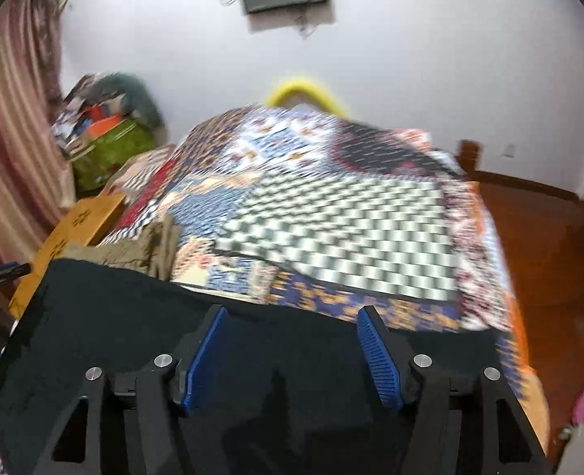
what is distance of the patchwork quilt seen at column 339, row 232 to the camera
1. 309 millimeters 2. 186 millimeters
1
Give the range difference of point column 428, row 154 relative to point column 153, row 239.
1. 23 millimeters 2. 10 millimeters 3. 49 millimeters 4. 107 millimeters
4
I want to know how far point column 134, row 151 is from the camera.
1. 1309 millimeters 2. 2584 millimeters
1
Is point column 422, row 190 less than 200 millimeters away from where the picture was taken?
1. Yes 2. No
2
